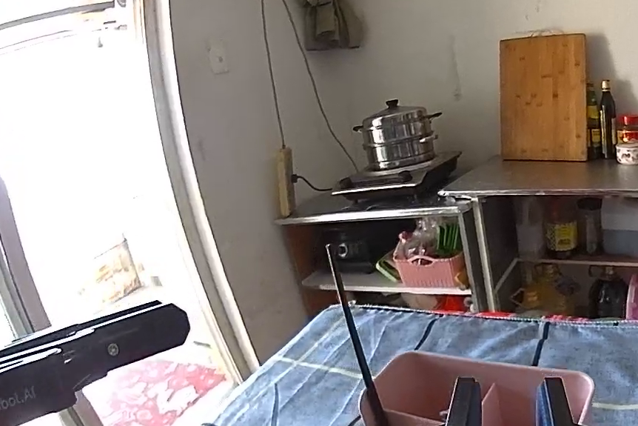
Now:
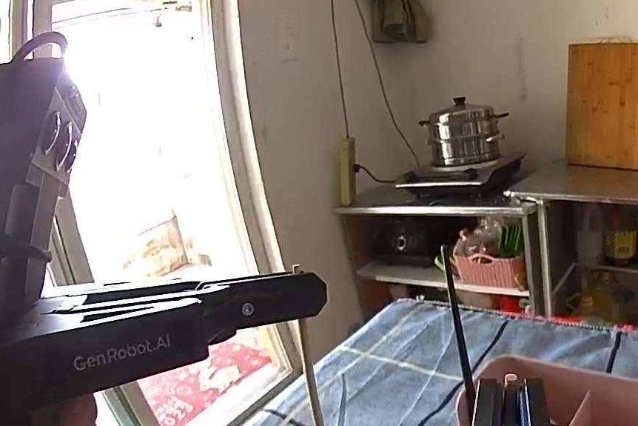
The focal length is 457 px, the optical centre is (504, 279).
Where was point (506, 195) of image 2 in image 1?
[441, 194]
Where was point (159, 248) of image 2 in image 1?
[112, 273]
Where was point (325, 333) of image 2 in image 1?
[270, 346]
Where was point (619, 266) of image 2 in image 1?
[561, 258]
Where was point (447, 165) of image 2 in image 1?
[382, 169]
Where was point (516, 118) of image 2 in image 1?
[450, 117]
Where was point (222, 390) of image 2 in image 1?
[180, 412]
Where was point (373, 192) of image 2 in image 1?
[312, 201]
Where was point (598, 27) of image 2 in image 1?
[529, 21]
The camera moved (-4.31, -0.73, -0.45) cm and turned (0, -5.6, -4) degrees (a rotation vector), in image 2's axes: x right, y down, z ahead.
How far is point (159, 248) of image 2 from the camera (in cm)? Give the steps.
Match in image 1: (112, 273)
Lens distortion: too large to triangulate
Depth by eye ≈ 312.9 cm
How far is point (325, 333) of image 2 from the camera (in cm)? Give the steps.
Match in image 1: (270, 346)
Lens distortion: too large to triangulate
Depth by eye ≈ 155.8 cm
